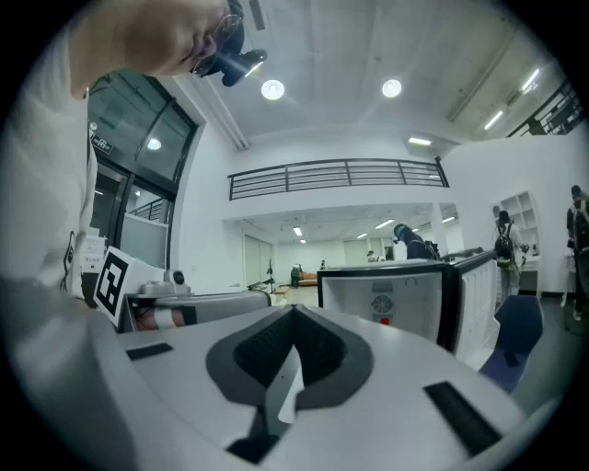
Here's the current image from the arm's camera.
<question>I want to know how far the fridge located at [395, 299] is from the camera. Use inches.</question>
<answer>About 19.3 in.</answer>
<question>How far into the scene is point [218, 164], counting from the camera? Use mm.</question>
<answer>About 2990 mm.</answer>
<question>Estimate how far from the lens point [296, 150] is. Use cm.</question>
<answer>About 345.9 cm.</answer>
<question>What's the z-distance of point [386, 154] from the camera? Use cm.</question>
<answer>About 320.2 cm.</answer>
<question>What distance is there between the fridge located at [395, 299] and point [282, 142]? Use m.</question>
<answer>About 4.431 m.</answer>
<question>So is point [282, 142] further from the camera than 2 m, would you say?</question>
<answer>Yes.</answer>
